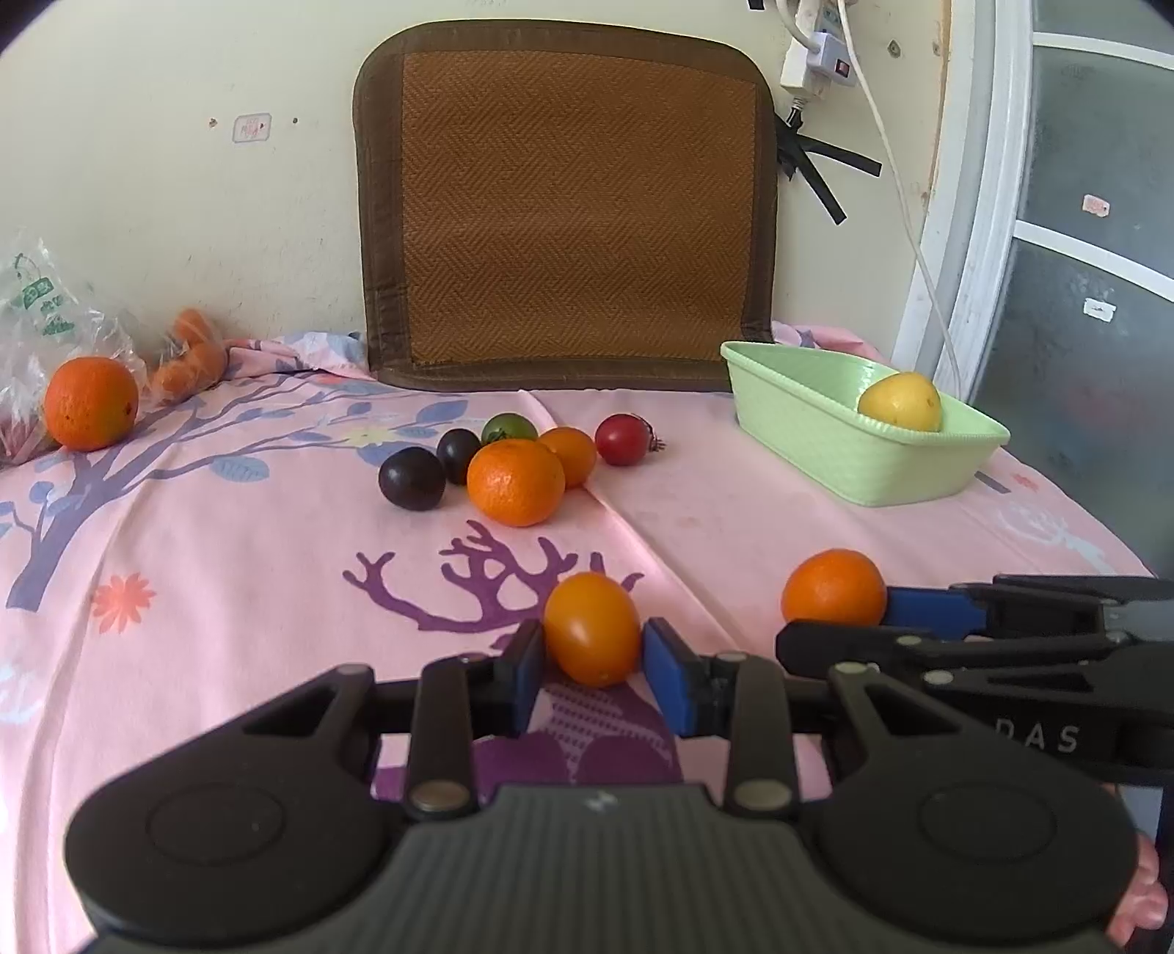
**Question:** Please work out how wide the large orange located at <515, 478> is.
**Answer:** approximately 4.0cm

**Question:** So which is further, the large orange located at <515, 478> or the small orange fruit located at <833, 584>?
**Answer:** the large orange

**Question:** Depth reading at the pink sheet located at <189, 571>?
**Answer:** approximately 16.8cm

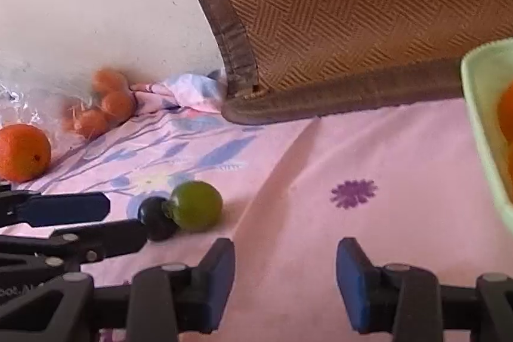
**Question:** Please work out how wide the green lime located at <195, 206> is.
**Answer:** approximately 3.1cm

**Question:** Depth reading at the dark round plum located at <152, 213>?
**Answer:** approximately 24.5cm

